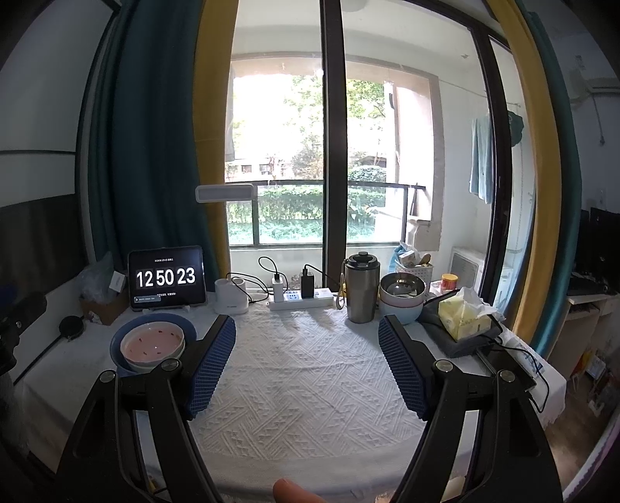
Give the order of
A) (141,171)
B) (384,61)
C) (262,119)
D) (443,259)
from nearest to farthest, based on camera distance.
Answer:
1. (141,171)
2. (262,119)
3. (384,61)
4. (443,259)

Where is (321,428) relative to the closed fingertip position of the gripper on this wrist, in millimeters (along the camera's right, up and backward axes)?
(20, -227, -157)

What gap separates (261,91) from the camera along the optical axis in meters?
1.05

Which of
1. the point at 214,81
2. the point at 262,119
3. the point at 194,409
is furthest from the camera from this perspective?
the point at 262,119

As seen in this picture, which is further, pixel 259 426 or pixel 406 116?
pixel 406 116

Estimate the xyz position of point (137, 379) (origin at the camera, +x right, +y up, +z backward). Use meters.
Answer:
(-0.067, -0.050, -0.066)

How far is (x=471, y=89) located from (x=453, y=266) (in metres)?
2.08

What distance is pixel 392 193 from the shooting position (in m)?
2.26

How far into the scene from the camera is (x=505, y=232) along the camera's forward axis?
2.770ft

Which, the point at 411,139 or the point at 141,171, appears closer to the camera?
the point at 141,171

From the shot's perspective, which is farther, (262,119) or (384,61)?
(384,61)

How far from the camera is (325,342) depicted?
1.675ft

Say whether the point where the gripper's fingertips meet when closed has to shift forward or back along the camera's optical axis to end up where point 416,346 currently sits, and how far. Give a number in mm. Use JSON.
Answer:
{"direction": "back", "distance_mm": 39}

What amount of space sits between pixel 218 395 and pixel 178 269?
0.42m

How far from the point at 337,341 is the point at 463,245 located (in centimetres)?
246.0

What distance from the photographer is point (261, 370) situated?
418mm

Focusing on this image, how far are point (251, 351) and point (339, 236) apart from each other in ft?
1.58

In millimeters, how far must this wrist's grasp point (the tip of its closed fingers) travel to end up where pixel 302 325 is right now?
478

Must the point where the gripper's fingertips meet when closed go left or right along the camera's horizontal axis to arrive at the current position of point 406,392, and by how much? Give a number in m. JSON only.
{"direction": "right", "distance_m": 0.041}

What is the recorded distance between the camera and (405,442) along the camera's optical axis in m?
0.24

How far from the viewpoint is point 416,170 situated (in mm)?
2118

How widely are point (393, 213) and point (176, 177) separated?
214.7 centimetres

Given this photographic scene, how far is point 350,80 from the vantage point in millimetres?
1858

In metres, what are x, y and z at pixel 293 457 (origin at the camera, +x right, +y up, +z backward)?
(-0.017, -0.279, -0.234)

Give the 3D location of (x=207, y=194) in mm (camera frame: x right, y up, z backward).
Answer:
(-256, 152, -568)

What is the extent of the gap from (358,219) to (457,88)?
1.96 m

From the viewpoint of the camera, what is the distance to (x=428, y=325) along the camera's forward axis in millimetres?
514
